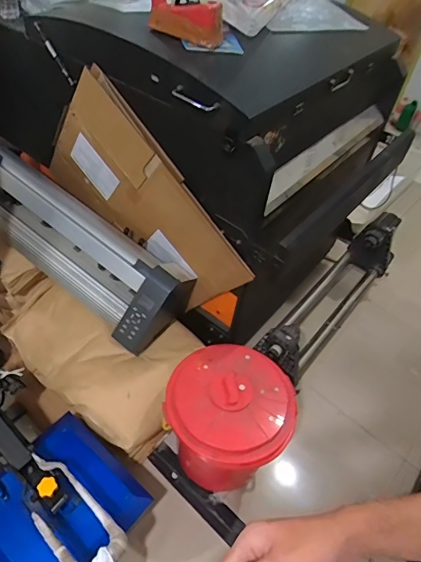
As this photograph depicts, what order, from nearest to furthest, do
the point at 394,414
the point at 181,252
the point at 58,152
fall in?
the point at 181,252 < the point at 58,152 < the point at 394,414

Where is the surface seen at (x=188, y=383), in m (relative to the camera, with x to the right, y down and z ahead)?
(-0.064, 0.291, 1.233)

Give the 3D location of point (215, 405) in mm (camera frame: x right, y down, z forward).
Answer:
(13, 341, 1187)

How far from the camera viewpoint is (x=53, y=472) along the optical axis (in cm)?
113.0

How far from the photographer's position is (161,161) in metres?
1.238

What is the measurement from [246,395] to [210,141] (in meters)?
0.702

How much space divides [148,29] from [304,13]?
2.301ft

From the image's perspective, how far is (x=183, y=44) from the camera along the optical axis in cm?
115.6

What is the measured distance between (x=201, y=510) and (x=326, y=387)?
675 millimetres

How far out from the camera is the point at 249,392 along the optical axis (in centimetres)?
123.5

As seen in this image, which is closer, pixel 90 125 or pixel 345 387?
pixel 90 125

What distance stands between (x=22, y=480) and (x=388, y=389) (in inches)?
56.07

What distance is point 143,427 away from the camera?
1341 millimetres

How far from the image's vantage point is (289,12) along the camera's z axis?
1.507 metres

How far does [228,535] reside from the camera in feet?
4.429

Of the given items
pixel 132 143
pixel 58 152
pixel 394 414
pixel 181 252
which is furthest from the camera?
pixel 394 414

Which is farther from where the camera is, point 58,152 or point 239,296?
point 58,152

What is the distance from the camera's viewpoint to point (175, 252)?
143.2cm

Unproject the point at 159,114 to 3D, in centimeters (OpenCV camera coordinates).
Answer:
(-14.2, -46.3, 115.5)

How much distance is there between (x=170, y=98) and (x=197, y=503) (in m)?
1.230

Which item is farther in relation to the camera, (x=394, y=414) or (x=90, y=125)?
(x=394, y=414)

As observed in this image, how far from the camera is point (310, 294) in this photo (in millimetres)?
1989

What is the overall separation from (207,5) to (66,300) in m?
1.004
